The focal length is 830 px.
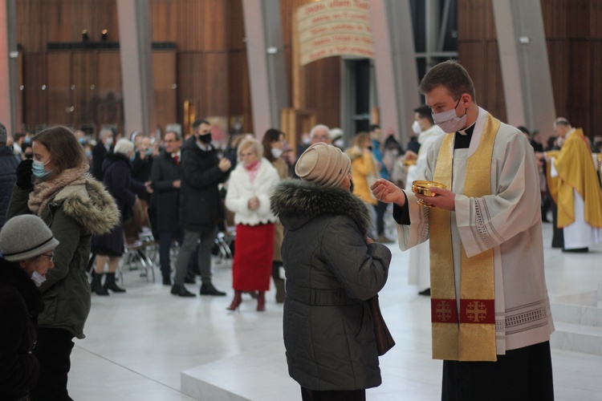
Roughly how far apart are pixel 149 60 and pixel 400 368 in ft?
42.0

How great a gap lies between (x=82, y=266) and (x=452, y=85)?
1.97m

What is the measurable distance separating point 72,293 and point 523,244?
2.08m

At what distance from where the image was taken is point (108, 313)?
25.5 ft

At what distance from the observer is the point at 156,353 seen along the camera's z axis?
635cm

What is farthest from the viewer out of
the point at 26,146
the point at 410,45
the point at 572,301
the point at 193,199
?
the point at 410,45

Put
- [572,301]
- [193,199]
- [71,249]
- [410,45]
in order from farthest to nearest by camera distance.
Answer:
1. [410,45]
2. [193,199]
3. [572,301]
4. [71,249]

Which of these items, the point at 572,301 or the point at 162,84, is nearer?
the point at 572,301

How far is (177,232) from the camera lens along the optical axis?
9.56 m

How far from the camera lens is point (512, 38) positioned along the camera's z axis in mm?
13672

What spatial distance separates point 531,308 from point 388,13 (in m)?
12.2

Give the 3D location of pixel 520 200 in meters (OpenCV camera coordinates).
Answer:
(0.86, 0.00, 3.25)

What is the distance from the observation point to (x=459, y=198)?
329 cm

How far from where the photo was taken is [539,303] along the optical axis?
3.36 meters

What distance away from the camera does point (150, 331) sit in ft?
23.1

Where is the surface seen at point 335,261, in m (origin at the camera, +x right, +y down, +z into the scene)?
(0.13, 0.23, 3.15)

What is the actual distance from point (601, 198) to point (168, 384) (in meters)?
6.64

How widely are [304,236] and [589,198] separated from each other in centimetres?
772

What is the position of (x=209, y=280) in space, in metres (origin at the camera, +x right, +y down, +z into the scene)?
(-0.96, 0.84, 8.66)

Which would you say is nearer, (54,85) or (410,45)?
(410,45)

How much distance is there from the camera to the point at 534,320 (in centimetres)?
333

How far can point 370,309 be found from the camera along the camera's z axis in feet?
10.8

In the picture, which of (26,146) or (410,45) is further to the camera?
(410,45)
